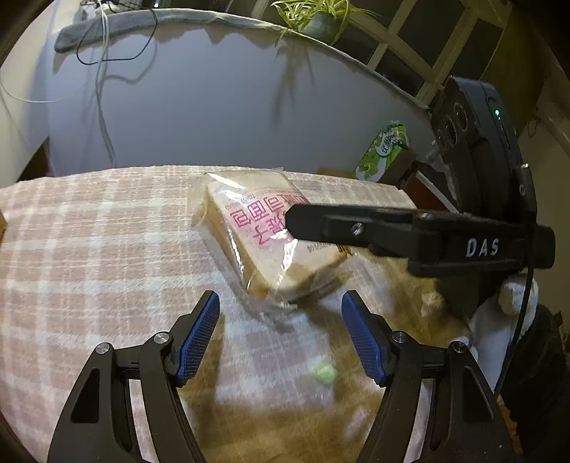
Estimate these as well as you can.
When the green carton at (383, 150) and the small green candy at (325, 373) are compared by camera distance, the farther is the green carton.
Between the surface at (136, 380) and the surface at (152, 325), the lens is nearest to the surface at (136, 380).
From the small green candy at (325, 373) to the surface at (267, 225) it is 108 mm.
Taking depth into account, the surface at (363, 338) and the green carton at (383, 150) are 816 mm apart.
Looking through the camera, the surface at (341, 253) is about 159 mm away.
